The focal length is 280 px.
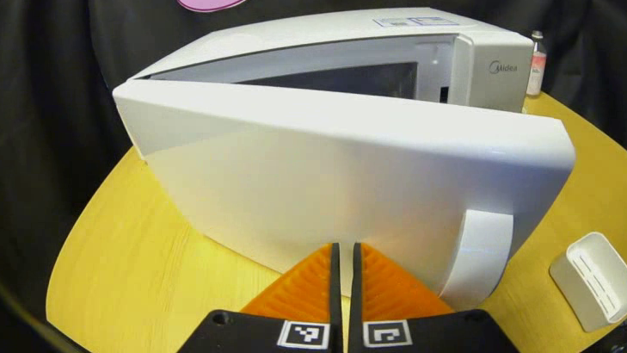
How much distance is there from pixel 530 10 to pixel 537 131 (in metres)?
0.776

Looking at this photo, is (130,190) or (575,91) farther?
(575,91)

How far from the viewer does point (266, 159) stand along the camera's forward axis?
13.8 centimetres

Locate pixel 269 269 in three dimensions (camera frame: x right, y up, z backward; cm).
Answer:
(-5.3, -12.6, -30.5)

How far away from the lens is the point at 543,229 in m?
0.260

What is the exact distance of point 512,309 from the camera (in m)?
0.199

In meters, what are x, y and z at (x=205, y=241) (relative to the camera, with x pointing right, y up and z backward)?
(-0.149, -0.105, -0.350)

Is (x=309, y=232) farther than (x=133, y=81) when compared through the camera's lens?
No

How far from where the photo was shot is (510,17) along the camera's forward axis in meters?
0.474

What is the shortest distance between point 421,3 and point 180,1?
0.612 meters

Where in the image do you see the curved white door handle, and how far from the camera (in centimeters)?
(485, 254), 9.6 centimeters

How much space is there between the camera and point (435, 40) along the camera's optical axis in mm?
197

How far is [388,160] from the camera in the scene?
0.103 meters

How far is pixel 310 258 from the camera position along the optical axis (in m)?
0.134

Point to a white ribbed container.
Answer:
(597, 281)

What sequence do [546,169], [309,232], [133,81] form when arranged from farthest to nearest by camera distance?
1. [133,81]
2. [309,232]
3. [546,169]

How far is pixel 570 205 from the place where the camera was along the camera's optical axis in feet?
0.878

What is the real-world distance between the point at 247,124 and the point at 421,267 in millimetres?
135

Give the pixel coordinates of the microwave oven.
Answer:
(399,66)

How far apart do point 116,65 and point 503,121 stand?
869 mm
